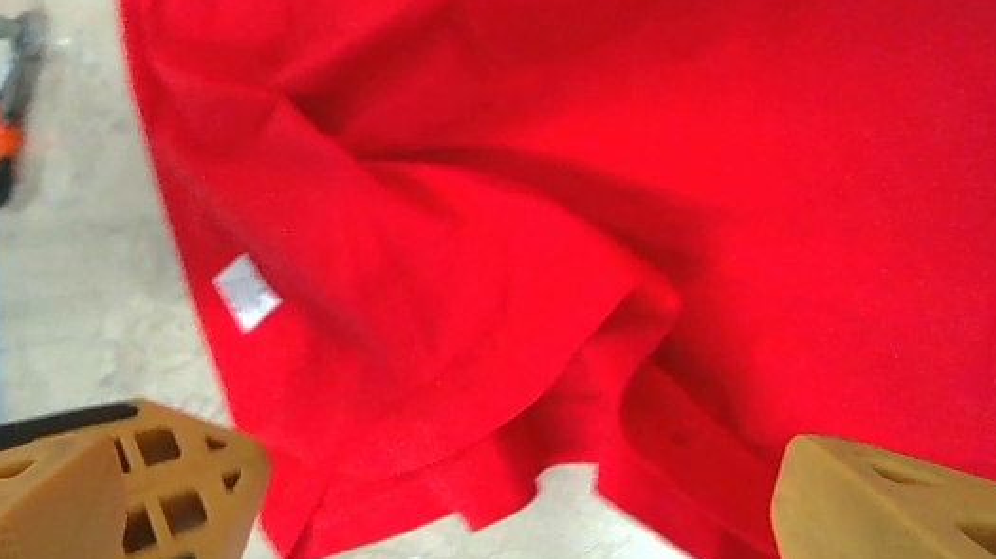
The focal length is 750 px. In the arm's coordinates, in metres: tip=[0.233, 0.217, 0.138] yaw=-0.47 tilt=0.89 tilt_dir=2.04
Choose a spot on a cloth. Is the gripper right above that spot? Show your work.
Cloth: pixel (606, 88)
Spot straight below the gripper: (804, 345)
Offset right in the image: about -0.051 m
Offset up in the image: about 0.067 m
Image right, in the arm's axes = (cos(yaw), sin(yaw)) = (cos(-0.47), sin(-0.47)) = (0.892, -0.453)
Image up, in the arm's axes = (-sin(yaw), cos(yaw)) = (0.453, 0.892)
Move = offset right * image right + offset up * image up = -0.051 * (0.892, -0.453) + 0.067 * (0.453, 0.892) = (-0.015, 0.083) m
Target = tip + move = (0.233, 0.217) + (-0.015, 0.083) = (0.218, 0.300) m
Distance to move = sqrt((-0.015)^2 + 0.083^2) = 0.084 m
Lined up (within 0.02 m)? 0.084 >= 0.02, so no
